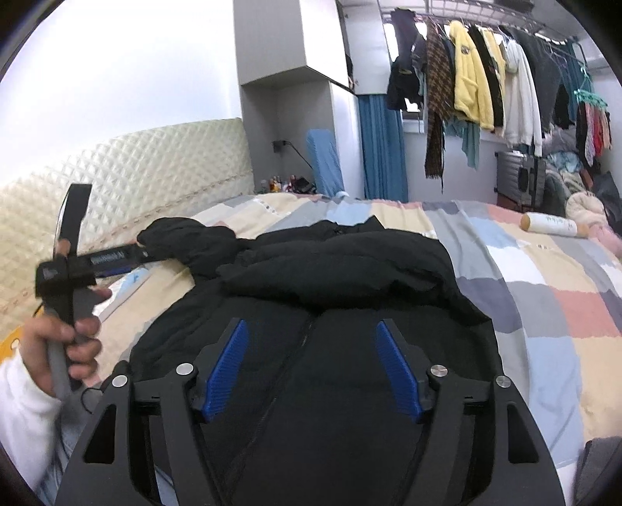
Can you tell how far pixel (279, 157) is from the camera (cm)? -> 164.1 centimeters.
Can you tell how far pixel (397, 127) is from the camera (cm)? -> 185.7 centimeters.
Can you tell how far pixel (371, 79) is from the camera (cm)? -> 165.7 centimeters.
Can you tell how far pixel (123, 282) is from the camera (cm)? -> 62.1 centimeters.
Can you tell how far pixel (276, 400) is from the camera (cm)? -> 22.4 centimeters.
